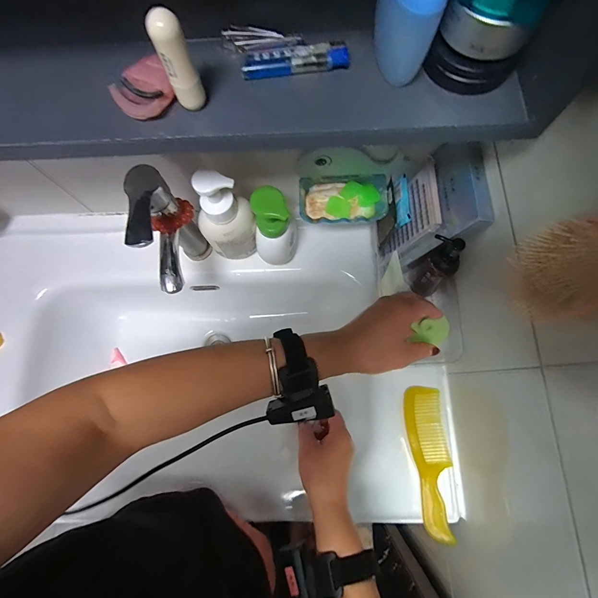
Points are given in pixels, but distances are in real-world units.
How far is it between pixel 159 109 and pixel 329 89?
0.141m

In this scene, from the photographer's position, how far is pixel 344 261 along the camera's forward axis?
639 mm

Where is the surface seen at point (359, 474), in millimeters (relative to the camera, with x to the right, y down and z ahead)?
(95, 274, 504)

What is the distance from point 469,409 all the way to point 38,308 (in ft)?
2.640

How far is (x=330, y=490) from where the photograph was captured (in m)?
0.361

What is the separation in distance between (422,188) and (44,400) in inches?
19.07

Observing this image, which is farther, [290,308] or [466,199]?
[290,308]

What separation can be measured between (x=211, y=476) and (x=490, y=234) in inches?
20.00

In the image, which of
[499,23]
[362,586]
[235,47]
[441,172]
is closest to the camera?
[499,23]

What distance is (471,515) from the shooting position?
488 mm

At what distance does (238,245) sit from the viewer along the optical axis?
20.26 inches

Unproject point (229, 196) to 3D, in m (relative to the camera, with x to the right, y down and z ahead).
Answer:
(-0.094, -0.139, 0.439)

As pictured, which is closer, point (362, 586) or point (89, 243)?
point (362, 586)

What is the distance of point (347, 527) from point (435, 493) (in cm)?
19.2

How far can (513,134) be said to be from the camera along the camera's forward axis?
0.257 metres

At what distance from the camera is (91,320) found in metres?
0.659

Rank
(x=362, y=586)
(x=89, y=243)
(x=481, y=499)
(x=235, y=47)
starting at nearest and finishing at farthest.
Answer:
(x=235, y=47)
(x=362, y=586)
(x=481, y=499)
(x=89, y=243)

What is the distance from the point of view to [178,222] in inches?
17.88

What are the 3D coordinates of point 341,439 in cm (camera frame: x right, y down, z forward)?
(5.3, 17.5, 40.2)

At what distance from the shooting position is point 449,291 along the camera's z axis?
48.3cm

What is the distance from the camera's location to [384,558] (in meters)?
1.180

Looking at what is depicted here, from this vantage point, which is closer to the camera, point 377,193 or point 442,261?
point 442,261

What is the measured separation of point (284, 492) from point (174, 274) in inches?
14.19
